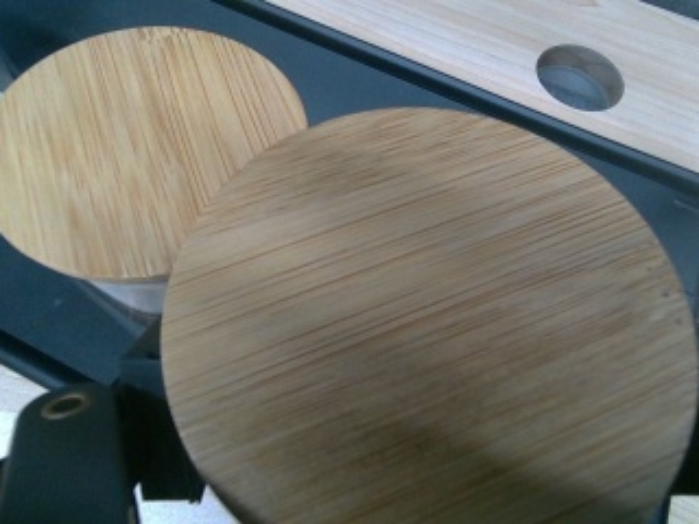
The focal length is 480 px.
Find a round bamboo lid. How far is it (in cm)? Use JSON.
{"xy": [431, 346], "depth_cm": 5.8}
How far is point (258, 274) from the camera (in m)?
0.061
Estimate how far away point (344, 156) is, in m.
0.068
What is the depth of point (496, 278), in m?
0.061
